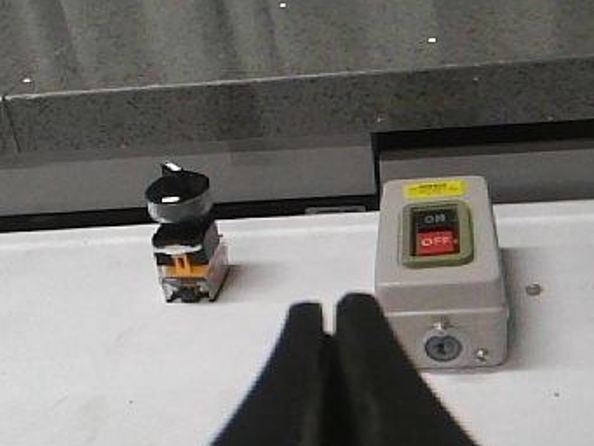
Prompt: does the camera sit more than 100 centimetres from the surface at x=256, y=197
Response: No.

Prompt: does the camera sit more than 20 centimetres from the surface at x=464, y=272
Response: Yes.

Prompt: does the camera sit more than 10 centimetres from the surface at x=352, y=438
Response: No.

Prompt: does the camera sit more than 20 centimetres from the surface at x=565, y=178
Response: Yes.

